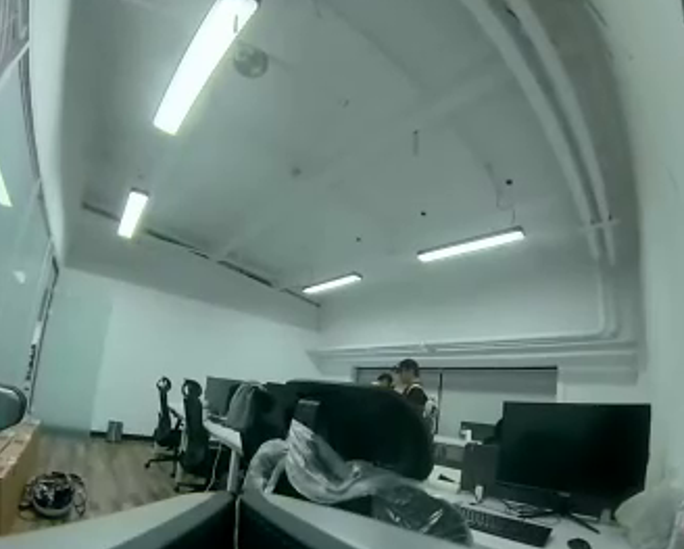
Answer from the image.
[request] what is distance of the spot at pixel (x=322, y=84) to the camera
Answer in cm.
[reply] 258.5cm
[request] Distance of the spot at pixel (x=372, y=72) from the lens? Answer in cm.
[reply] 247.0cm
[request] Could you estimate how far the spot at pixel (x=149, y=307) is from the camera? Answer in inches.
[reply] 177.6in
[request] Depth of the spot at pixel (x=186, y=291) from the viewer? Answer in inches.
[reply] 199.5in
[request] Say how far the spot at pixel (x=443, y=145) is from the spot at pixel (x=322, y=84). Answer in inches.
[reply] 49.1in
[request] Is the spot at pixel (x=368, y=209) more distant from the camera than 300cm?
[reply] yes
